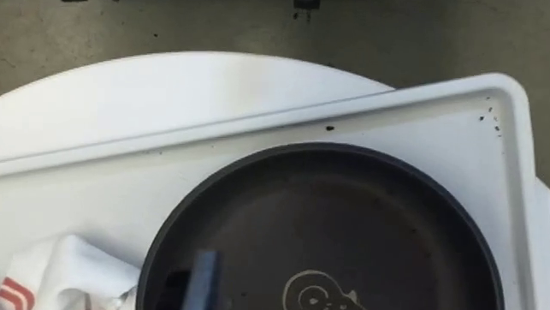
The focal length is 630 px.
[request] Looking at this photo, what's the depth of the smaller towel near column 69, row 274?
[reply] I'd say 0.508 m.
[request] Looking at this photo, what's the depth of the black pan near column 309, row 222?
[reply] I'd say 0.569 m.
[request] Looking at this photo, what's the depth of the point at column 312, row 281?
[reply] I'd say 0.574 m.
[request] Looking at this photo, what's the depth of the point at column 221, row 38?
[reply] I'd say 1.333 m.
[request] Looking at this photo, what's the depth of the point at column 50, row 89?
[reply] I'd say 0.567 m.
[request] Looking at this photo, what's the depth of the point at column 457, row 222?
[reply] I'd say 0.518 m.
